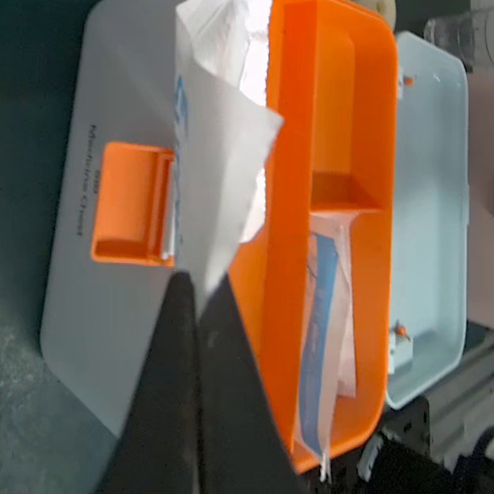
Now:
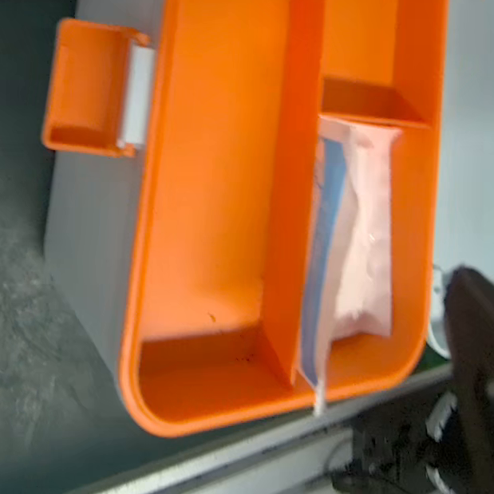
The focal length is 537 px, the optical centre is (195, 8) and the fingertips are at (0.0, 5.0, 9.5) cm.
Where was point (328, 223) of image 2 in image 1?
[324, 309]
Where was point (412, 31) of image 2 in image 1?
[367, 128]
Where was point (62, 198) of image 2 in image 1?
[58, 290]
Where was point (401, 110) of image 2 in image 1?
[359, 196]
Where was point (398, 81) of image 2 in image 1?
[355, 169]
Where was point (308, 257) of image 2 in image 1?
[304, 339]
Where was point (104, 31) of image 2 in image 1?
[143, 152]
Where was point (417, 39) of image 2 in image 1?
[371, 135]
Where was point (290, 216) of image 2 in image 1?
[285, 302]
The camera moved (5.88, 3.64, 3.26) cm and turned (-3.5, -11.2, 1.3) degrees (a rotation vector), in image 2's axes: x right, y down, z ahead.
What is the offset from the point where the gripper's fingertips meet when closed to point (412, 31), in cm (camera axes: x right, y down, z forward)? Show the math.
In image 1: (367, 128)
Lens distortion: small
Corrected for the turn = (367, 128) rotated by (3.5, 11.2, -1.3) degrees = (492, 97)
Shift in x = 492 - 412 = 80 px
Pixels from centre = 492 - 195 = 297 px
Depth = (focal length * move right - pixels from centre * move ahead) / shift = (537 * 5.88 - 297 * 3.26) / 80 = (3157.56 - 968.22) / 80 = 2189.34 / 80 = 27.4 cm
Right of the camera = (x - centre x) * depth / focal length = (412 - 195) * 27.4 / 537 = 11.1 cm
Down from the camera = (y - centre y) * depth / focal length = (31 - 8) * 27.4 / 537 = 1.2 cm
From the fingertips = (right, down, depth) - fingertips = (11.1, 1.2, 27.4) - (0.0, 5.0, 9.5) = (11.1, -3.8, 17.9) cm
Would the fingertips close on that exact spot? no
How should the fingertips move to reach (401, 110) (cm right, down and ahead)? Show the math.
In image 1: (359, 196)
Lens distortion: small
Corrected for the turn = (359, 196) rotated by (3.5, 11.2, -1.3) degrees = (482, 169)
Shift in x = 482 - 401 = 81 px
Pixels from centre = 482 - 195 = 287 px
Depth = (focal length * move right - pixels from centre * move ahead) / shift = (537 * 5.88 - 287 * 3.26) / 81 = (3157.56 - 935.62) / 81 = 2221.94 / 81 = 27.4 cm
Right of the camera: about 10.5 cm
Down from the camera: about 4.9 cm
From the fingertips = (right, down, depth) - fingertips = (10.5, 4.9, 27.4) - (0.0, 5.0, 9.5) = (10.5, -0.1, 17.9) cm
Would the fingertips close on that exact spot? no
